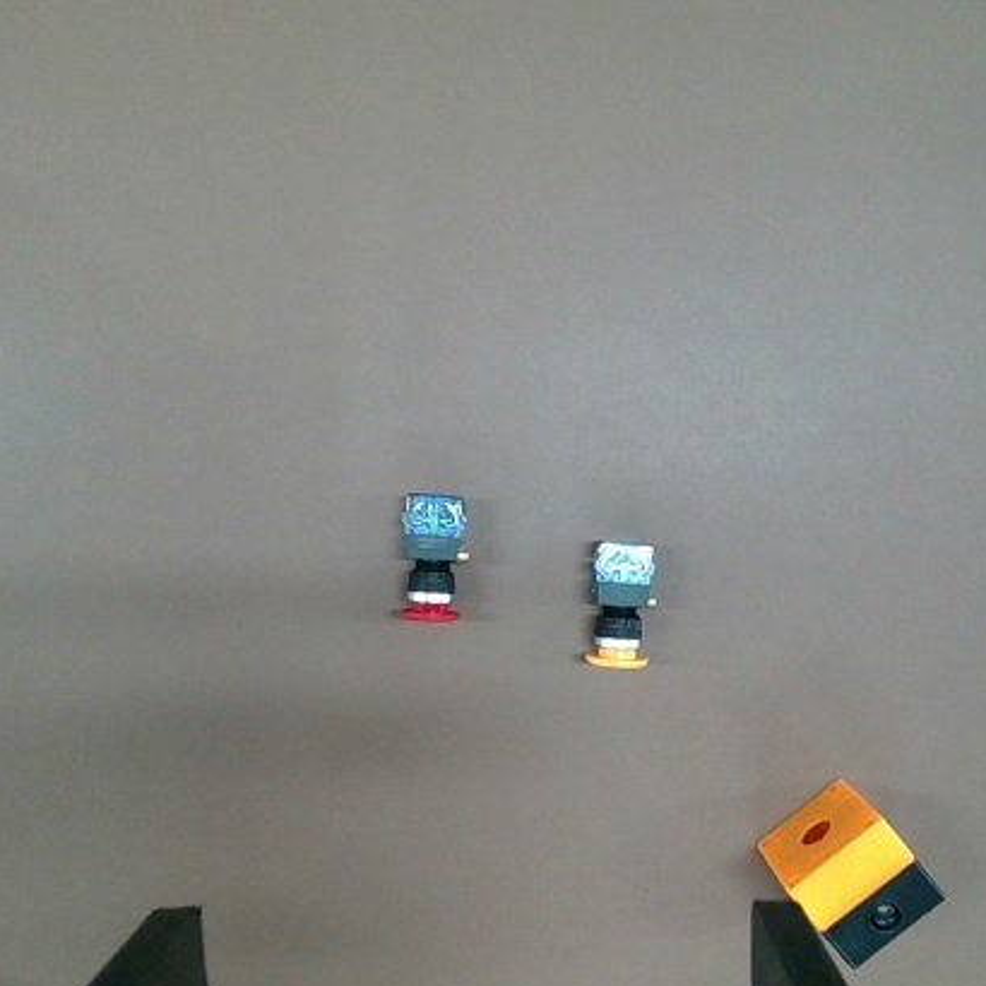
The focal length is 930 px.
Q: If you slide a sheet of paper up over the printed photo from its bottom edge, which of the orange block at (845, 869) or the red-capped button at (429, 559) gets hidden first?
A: The orange block
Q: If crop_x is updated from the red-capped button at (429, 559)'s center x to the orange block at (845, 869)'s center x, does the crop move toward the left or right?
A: Right
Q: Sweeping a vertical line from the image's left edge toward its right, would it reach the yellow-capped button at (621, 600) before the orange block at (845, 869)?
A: Yes
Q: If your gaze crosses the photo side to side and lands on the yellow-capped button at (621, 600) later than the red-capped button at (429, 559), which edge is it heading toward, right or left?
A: Right
